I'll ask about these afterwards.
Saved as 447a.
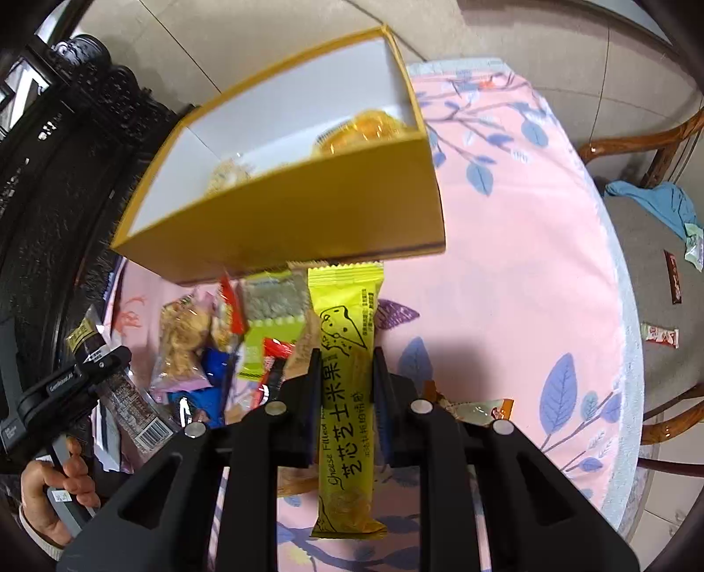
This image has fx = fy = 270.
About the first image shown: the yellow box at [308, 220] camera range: 17.3 cm
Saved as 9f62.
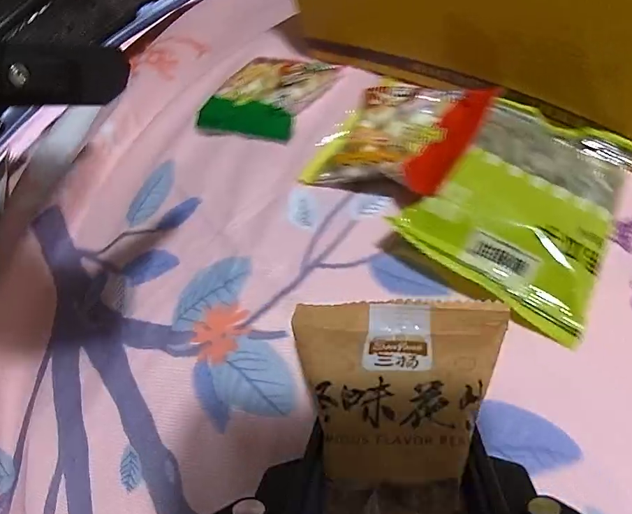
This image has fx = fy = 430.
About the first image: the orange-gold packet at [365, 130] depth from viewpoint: 23.5 cm
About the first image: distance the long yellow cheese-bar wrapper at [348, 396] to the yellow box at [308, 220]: 11.6 cm
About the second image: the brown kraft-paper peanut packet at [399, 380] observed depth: 8.7 cm
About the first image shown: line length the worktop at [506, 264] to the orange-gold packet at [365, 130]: 18.0 cm
